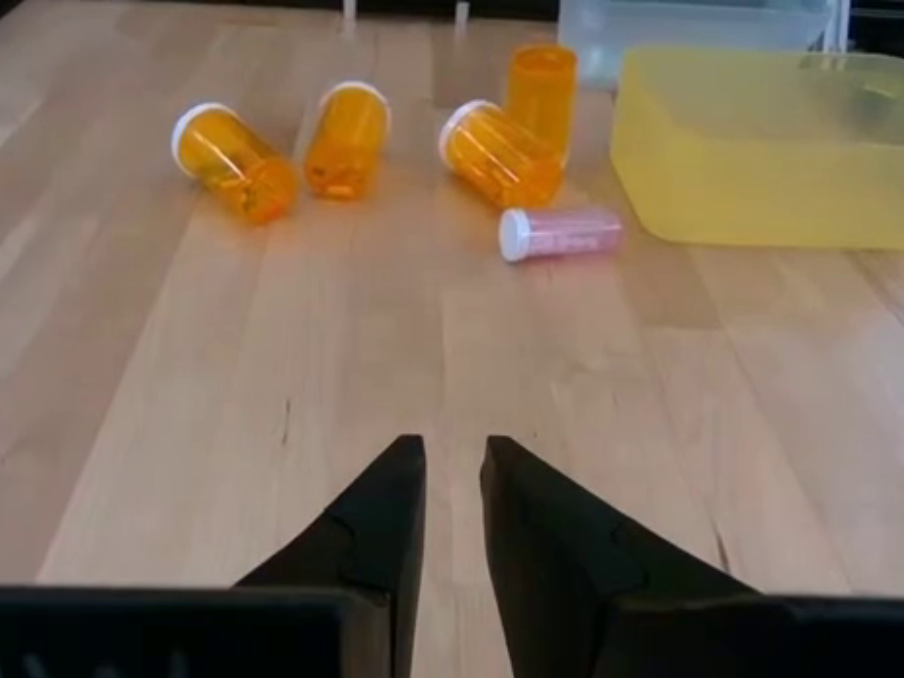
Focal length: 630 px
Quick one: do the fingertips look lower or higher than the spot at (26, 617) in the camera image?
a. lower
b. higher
b
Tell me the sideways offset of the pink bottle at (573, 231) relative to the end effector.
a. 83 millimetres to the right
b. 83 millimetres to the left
a
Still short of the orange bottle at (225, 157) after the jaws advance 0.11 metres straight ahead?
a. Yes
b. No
a
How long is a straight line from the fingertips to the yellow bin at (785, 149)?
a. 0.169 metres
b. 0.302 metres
b
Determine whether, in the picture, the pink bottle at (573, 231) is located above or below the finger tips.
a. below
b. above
b
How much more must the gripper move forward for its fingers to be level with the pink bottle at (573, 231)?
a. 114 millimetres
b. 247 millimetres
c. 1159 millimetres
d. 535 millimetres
b
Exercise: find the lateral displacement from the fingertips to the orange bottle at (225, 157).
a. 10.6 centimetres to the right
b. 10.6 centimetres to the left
b
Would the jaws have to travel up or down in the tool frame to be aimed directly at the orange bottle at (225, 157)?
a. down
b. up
b
